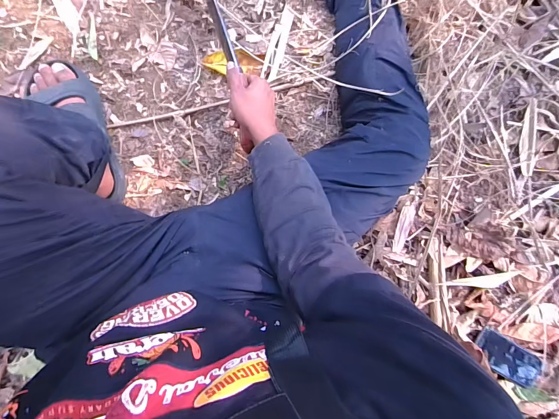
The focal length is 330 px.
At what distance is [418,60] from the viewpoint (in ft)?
2.21

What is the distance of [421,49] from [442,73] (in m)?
0.07

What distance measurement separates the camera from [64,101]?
51.6 centimetres

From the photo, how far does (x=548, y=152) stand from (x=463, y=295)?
374mm

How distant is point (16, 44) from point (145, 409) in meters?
0.65

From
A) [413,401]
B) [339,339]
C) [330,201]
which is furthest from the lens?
[330,201]

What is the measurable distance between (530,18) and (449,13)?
26.0 cm

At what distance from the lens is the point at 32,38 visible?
551mm

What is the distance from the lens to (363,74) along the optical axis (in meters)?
0.58

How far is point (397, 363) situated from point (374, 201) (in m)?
0.33

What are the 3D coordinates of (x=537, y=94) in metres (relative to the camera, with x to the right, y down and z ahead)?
(0.561, -0.253, 0.750)

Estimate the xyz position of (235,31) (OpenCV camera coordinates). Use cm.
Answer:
(-8.6, -34.6, 63.1)

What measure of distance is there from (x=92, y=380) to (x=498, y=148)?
2.641 feet

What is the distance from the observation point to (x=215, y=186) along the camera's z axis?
2.060 feet

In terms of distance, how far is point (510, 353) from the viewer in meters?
0.70

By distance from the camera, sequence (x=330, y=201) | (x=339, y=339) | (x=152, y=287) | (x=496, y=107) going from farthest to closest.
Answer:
(x=496, y=107) → (x=330, y=201) → (x=152, y=287) → (x=339, y=339)

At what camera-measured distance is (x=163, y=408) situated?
237 mm

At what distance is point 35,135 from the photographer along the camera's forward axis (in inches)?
13.56

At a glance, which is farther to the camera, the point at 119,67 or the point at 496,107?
the point at 496,107

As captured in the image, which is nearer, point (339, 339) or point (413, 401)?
point (413, 401)

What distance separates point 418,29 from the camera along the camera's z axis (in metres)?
0.66

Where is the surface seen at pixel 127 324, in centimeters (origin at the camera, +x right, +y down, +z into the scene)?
(-15.2, 11.4, 32.7)

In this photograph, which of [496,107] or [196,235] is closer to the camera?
[196,235]
